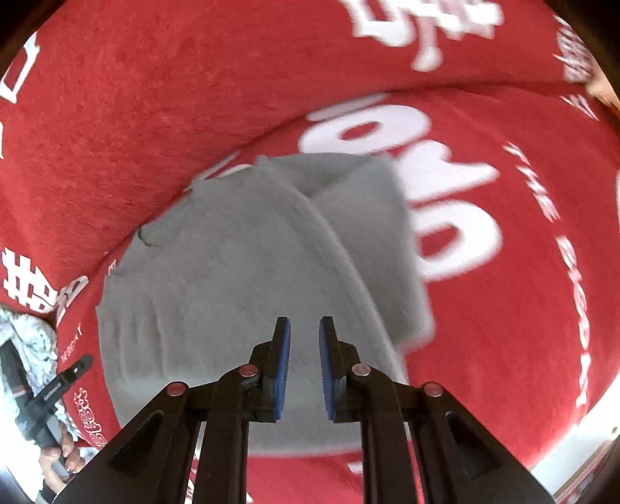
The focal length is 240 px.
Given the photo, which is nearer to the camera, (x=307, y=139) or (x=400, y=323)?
(x=400, y=323)

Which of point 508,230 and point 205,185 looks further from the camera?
point 205,185

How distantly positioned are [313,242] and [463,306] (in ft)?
0.390

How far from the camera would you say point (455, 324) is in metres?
0.137

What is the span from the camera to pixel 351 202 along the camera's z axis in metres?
0.177

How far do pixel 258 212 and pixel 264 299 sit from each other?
0.075m

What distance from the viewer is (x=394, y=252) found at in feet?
0.519

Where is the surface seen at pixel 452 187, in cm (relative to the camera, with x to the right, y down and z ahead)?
(11.7, -6.0, 15.7)

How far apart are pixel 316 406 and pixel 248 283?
10.7cm

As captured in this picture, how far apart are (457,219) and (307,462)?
210 millimetres

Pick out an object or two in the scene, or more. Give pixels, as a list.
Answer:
- pale patterned cloth (23, 341)

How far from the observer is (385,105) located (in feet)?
0.638

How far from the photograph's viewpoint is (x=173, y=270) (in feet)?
0.739

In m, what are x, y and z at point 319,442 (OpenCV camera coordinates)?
(0.010, 0.119, 0.124)

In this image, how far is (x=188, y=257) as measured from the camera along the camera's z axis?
222 millimetres

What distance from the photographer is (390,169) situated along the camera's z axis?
0.563 ft

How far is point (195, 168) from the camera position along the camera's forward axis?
8.60 inches
